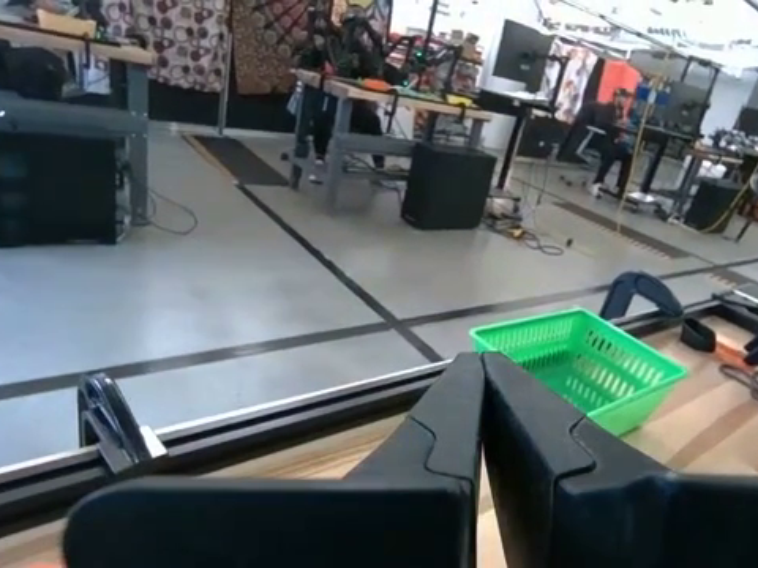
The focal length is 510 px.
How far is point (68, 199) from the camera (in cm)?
235.1
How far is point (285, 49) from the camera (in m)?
4.577
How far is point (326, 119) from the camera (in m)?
4.036
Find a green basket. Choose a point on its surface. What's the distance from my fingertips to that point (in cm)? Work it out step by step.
Where the fingertips would meet: at (485, 377), depth ≈ 11.0 cm
Green basket: at (608, 373), depth ≈ 45.2 cm
Ahead = object depth − fingertip depth = 45.2 − 11.0 = 34.2 cm
Right of the fingertips ≈ 14.1 cm
Down from the fingertips ≈ 5.6 cm
Total distance = √(ahead² + right² + down²) = √(34.2² + 14.1² + 5.6²) = 37.4 cm
